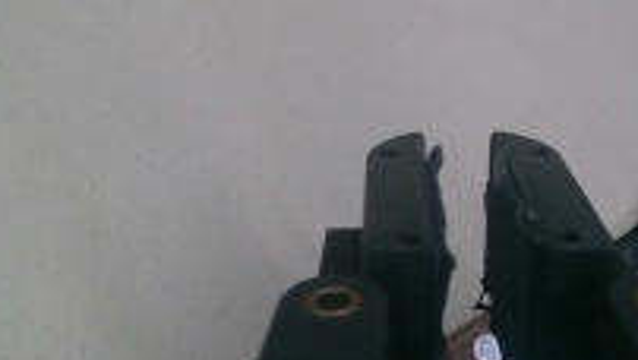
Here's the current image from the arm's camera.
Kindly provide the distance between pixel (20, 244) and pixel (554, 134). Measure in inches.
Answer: 4.5
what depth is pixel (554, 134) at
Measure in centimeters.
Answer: 15.5
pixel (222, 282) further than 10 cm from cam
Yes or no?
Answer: Yes
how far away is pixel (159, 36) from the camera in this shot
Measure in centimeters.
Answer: 16.5
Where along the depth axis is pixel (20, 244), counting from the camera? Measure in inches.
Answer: 5.5
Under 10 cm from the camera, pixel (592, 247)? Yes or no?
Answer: Yes
